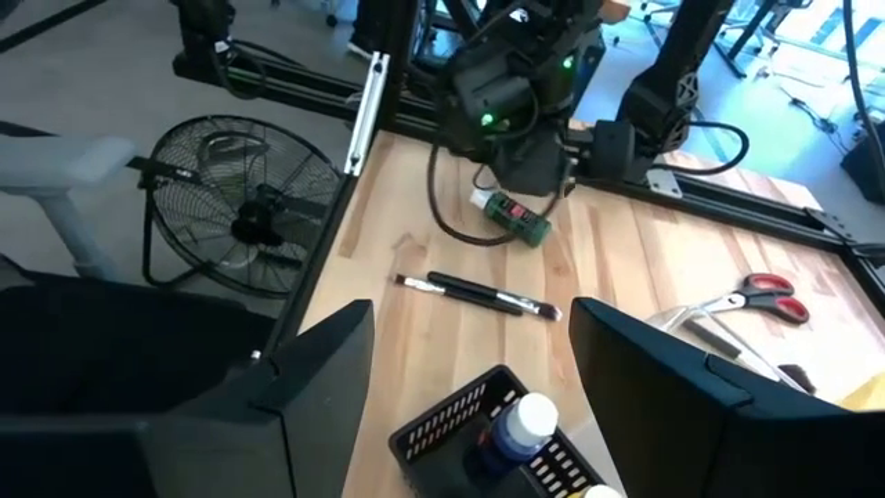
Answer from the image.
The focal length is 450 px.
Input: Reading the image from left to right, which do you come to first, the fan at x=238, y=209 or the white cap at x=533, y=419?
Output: the fan
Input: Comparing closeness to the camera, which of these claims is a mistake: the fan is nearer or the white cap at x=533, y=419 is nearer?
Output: the fan is nearer
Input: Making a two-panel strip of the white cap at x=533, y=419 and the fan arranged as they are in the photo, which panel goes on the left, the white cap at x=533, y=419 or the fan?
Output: the fan
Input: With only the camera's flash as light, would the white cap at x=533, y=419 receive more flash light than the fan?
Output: yes
